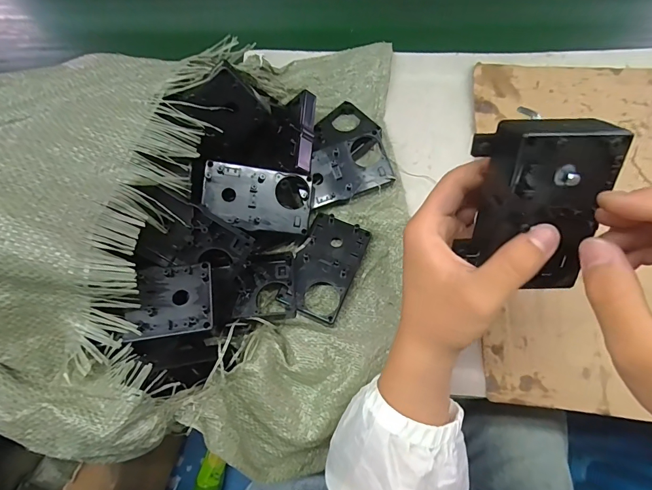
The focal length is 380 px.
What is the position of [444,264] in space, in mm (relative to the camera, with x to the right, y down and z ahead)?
(76, 13, 241)

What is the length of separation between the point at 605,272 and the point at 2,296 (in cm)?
36.0

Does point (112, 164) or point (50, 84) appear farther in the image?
point (50, 84)

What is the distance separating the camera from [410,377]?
0.879ft

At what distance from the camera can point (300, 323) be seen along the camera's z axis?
1.171 ft

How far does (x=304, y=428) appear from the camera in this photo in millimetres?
325

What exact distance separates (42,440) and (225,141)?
0.272m

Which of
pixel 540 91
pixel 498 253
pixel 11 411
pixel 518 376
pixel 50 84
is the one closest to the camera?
pixel 498 253

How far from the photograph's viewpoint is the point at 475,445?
18.46 inches

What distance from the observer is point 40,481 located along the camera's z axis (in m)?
0.728

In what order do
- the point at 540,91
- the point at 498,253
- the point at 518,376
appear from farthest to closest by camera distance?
the point at 540,91, the point at 518,376, the point at 498,253

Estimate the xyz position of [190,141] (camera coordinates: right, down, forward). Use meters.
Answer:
(-0.119, -0.091, 0.332)

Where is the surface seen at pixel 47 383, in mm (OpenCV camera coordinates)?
(-200, 100, 271)

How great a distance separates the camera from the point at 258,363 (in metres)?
0.306

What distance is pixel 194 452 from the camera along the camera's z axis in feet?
3.213

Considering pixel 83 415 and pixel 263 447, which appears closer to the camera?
pixel 83 415

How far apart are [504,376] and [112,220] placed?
0.339 metres

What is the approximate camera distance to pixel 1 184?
0.247 m

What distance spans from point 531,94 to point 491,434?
1.359 ft

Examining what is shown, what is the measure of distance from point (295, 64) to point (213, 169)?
21.6cm

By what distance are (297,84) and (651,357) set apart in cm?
42.6

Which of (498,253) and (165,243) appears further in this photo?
(165,243)

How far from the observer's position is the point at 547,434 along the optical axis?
0.446 m
